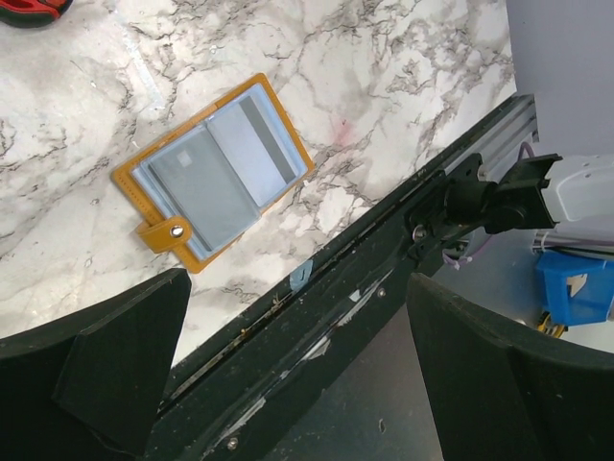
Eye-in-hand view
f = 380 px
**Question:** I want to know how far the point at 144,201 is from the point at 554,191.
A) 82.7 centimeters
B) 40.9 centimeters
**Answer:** B

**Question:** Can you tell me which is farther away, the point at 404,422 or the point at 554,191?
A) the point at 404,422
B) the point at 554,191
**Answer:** A

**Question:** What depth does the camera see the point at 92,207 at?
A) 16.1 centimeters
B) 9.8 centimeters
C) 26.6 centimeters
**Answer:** C

